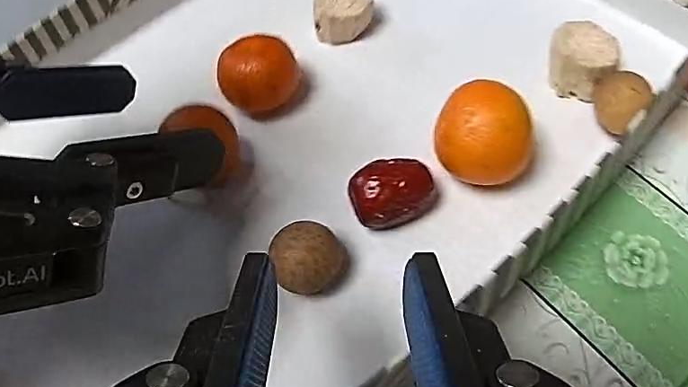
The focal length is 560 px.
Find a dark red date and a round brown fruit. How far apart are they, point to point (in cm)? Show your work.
Dark red date: pixel (388, 192), depth ≈ 17.2 cm
Round brown fruit: pixel (308, 257), depth ≈ 16.1 cm
Offset in the image plane ≈ 3.1 cm
Depth offset = 17.2 − 16.1 = 1.1 cm
Straight-line distance = √(offset in the image plane² + depth offset²) = √(3.1² + 1.1²) = 3.3 cm
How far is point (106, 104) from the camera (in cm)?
19.7
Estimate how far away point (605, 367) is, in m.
0.134
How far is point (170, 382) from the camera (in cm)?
7.7
